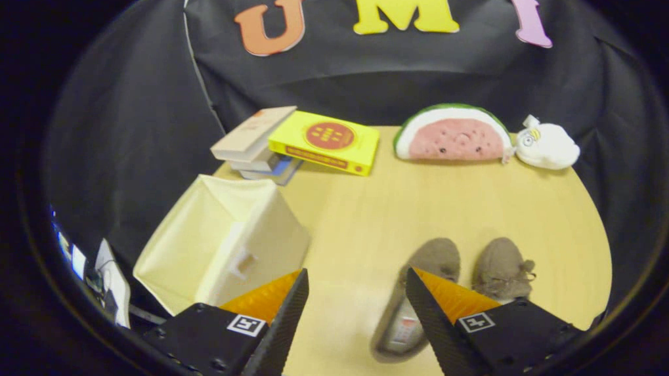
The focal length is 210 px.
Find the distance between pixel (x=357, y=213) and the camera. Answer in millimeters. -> 428 millimeters or so.
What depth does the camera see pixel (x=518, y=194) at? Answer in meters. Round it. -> About 0.34 meters from the camera.
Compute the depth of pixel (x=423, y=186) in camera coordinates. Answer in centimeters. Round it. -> The camera is 44 centimeters from pixel (x=423, y=186).
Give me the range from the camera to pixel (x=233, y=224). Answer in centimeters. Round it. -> It's roughly 44 centimeters from the lens.
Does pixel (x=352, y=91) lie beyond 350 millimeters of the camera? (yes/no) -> yes
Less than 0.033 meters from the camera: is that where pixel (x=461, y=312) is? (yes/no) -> no
